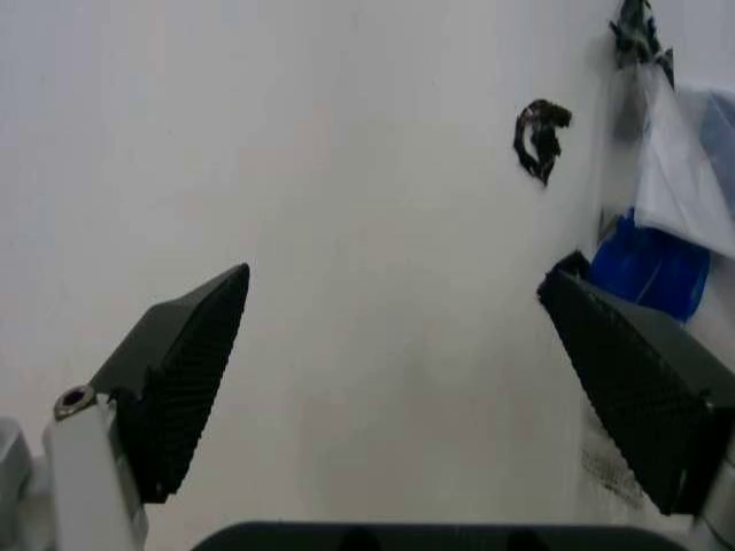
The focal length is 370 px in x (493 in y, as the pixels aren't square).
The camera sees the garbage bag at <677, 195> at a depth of 33.3 cm.
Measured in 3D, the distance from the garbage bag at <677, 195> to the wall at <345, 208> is 30.7 cm.
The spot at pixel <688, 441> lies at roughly 7.4 cm from the camera.
